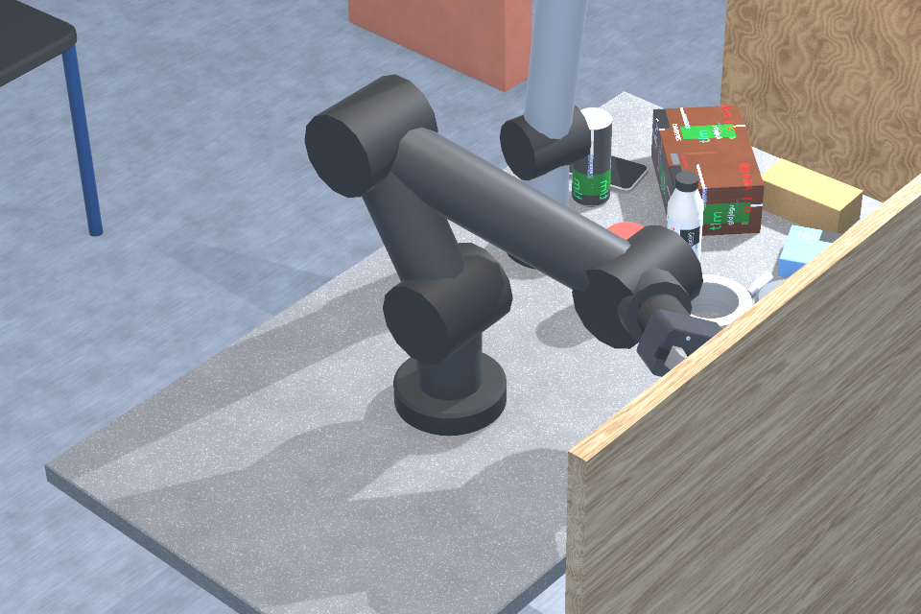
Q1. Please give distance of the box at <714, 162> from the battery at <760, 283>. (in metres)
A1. 0.20 meters

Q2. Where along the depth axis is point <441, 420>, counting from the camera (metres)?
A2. 2.49 meters

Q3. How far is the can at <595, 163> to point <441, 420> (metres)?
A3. 0.52 meters

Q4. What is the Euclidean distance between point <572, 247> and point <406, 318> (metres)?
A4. 0.21 meters

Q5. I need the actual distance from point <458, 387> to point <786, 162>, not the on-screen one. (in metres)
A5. 0.66 meters

